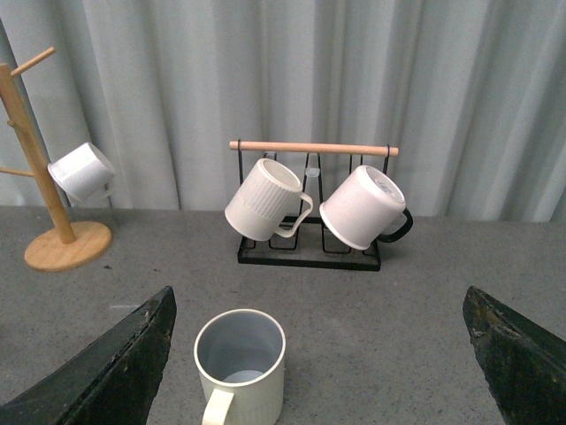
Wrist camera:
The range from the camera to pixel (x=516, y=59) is 56 centimetres.
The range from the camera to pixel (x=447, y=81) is 58 centimetres.
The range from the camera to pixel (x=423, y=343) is 43 centimetres.
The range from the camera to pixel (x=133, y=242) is 61 centimetres.
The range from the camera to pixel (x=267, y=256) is 57 centimetres.
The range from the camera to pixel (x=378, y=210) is 46 centimetres.
